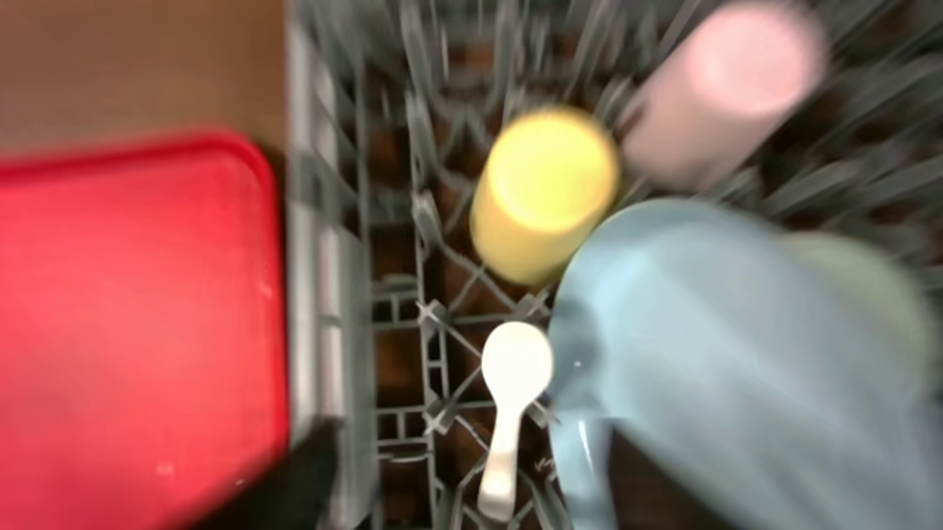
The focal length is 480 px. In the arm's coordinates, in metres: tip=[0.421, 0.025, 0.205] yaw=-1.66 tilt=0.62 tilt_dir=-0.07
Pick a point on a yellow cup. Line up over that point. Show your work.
Yellow cup: at (544, 186)
Going straight down, the gripper lands at: (471, 382)
Gap right in the picture ≈ 0.032 m
Gap up in the picture ≈ 0.089 m
Picture right, in the arm's axes = (cos(yaw), sin(yaw)) = (cos(-1.66), sin(-1.66)) = (-0.089, -0.996)
Picture up, in the arm's axes = (-sin(yaw), cos(yaw)) = (0.996, -0.089)
Move = gap right × picture right + gap up × picture up = 0.032 × (-0.089, -0.996) + 0.089 × (0.996, -0.089) = (0.086, -0.040) m
Goal = tip + move = (0.421, 0.025) + (0.086, -0.040) = (0.507, -0.015) m
Distance to move = √(0.086² + (-0.040)²) = 0.095 m
Lined up to begin with (within 0.02 m)? 0.095 ≥ 0.02, so no
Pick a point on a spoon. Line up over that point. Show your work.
Spoon: at (507, 398)
Going straight down, the gripper lands at: (471, 382)
Gap right in the picture ≈ 0.018 m
Gap up in the picture ≈ -0.003 m
Picture right, in the arm's axes = (cos(yaw), sin(yaw)) = (cos(-1.66), sin(-1.66)) = (-0.089, -0.996)
Picture up, in the arm's axes = (-sin(yaw), cos(yaw)) = (0.996, -0.089)
Move = gap right × picture right + gap up × picture up = 0.018 × (-0.089, -0.996) + (-0.003) × (0.996, -0.089) = (-0.005, -0.018) m
Goal = tip + move = (0.421, 0.025) + (-0.005, -0.018) = (0.416, 0.007) m
Distance to move = √((-0.005)² + (-0.018)²) = 0.019 m
Lined up to begin with (within 0.02 m)? 0.019 < 0.02, so yes
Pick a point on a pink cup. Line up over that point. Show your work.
Pink cup: at (724, 81)
Going straight down, the gripper lands at: (471, 382)
Gap right in the picture ≈ 0.111 m
Gap up in the picture ≈ 0.136 m
Picture right, in the arm's axes = (cos(yaw), sin(yaw)) = (cos(-1.66), sin(-1.66)) = (-0.089, -0.996)
Picture up, in the arm's axes = (-sin(yaw), cos(yaw)) = (0.996, -0.089)
Move = gap right × picture right + gap up × picture up = 0.111 × (-0.089, -0.996) + 0.136 × (0.996, -0.089) = (0.126, -0.123) m
Goal = tip + move = (0.421, 0.025) + (0.126, -0.123) = (0.547, -0.098) m
Distance to move = √(0.126² + (-0.123)²) = 0.176 m
Lined up to begin with (within 0.02 m)? 0.176 ≥ 0.02, so no
